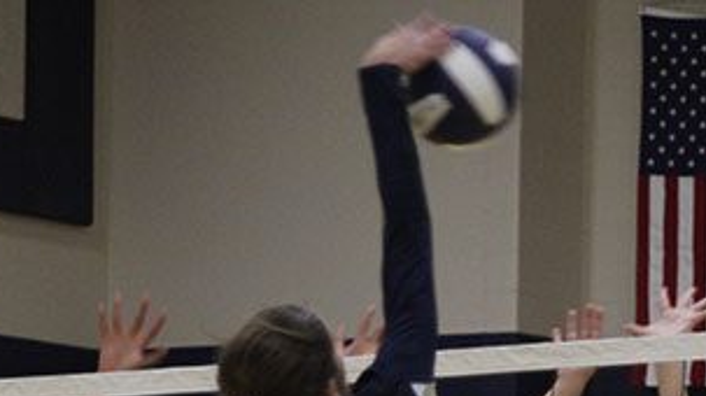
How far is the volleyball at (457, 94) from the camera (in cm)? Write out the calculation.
Edges: (463, 26), (463, 147)
Actual size ≈ 21.2 cm
Apparent size = 147 − 26 = 121 px
Focal length ≈ 5190 px
Distance = focal length × actual size ÷ apparent size = 5190 × 21.2 ÷ 121 = 909.3 cm
